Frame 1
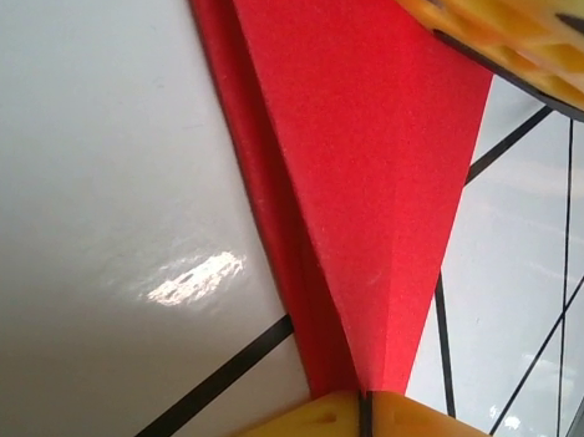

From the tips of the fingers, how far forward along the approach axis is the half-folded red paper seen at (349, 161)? 1 centimeter
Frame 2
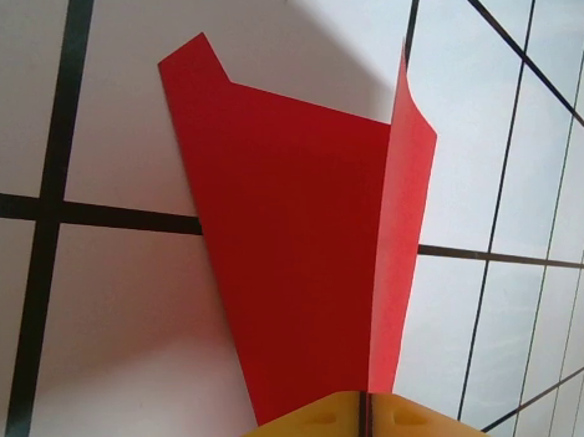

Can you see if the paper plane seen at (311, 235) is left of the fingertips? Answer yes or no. Yes
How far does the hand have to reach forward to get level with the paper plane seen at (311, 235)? 4 centimeters
